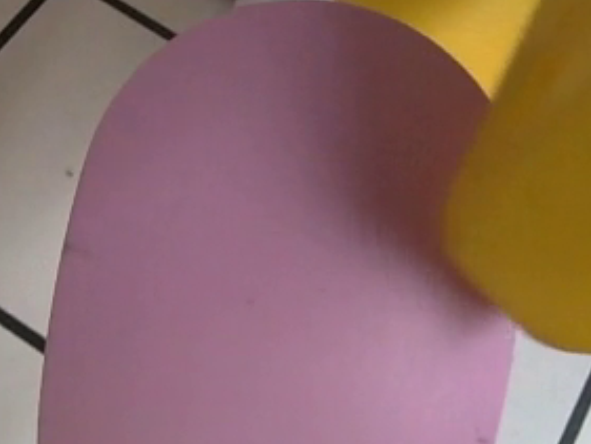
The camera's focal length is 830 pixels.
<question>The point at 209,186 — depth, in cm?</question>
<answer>7.0 centimeters.</answer>
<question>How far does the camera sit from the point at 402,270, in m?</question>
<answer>0.069 meters.</answer>
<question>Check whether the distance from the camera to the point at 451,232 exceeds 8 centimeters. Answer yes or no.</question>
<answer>No.</answer>
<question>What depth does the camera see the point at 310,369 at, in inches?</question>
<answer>2.7 inches.</answer>
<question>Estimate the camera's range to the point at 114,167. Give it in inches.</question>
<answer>2.8 inches.</answer>
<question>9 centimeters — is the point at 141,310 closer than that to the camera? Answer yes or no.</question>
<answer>Yes.</answer>
